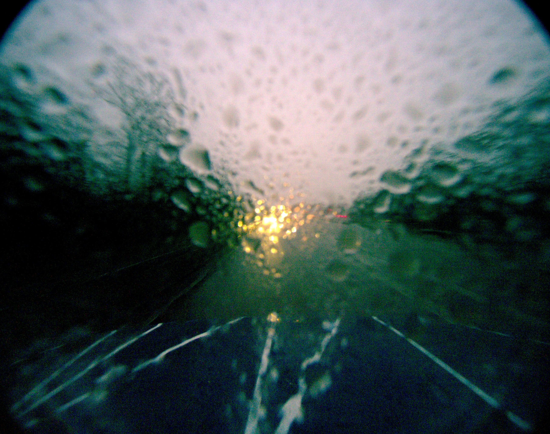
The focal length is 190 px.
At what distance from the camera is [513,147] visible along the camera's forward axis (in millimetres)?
31798

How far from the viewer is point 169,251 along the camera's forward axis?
10315mm

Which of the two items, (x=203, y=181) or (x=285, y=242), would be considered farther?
(x=203, y=181)

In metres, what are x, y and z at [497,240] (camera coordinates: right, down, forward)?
(5.09, 0.48, 4.45)

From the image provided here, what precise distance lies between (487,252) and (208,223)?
27.7 m

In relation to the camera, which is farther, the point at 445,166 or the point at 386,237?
the point at 445,166

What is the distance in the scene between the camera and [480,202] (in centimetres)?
2911

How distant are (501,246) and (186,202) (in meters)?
25.2

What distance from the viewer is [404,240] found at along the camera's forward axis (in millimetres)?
12144

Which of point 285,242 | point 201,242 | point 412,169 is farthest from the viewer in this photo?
point 412,169

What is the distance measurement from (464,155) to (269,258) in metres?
57.8

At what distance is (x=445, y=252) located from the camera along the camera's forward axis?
8.53m

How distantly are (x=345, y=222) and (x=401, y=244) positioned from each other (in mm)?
31660

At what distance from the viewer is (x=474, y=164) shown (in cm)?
4147

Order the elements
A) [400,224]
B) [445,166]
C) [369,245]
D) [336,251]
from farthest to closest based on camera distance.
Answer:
[445,166] → [400,224] → [369,245] → [336,251]

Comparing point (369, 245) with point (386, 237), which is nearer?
point (369, 245)

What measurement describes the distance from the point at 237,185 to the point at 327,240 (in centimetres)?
5576

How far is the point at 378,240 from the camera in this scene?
1223 centimetres

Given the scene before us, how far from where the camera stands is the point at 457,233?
13.0 meters

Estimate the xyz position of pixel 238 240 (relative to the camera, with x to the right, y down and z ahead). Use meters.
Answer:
(-2.66, 1.54, 13.69)

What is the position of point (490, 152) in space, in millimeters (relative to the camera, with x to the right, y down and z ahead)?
(37043, -11546, 33290)

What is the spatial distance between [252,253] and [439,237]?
13902mm

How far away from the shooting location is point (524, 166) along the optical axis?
86.3 feet
